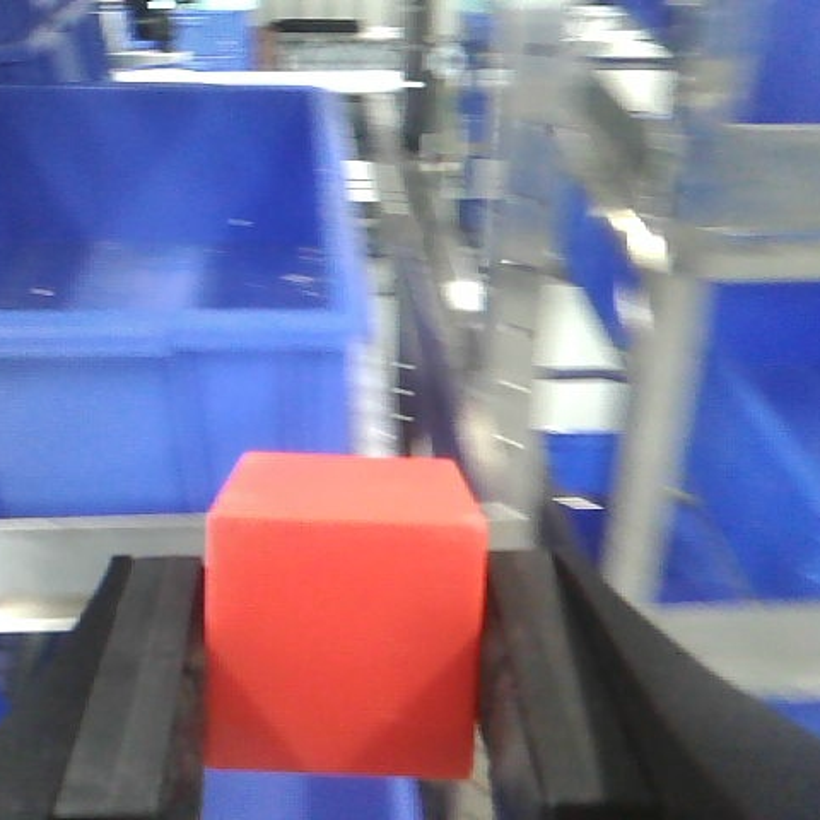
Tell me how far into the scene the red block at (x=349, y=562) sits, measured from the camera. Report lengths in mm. 99 mm
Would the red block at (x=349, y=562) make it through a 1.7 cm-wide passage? no
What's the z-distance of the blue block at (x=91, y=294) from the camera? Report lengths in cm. 81.8 cm
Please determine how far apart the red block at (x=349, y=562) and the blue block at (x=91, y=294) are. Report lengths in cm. 76.5 cm
